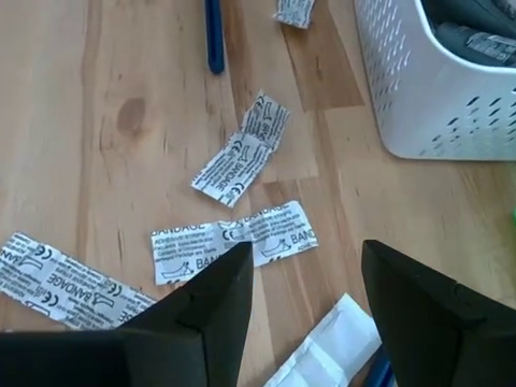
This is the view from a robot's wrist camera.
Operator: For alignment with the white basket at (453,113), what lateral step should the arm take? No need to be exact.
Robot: right 7 centimeters
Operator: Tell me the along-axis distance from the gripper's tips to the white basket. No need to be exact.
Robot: 8 centimeters
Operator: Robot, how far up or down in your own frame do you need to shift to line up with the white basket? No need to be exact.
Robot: up 3 centimeters
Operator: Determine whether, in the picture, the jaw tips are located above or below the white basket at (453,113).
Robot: below
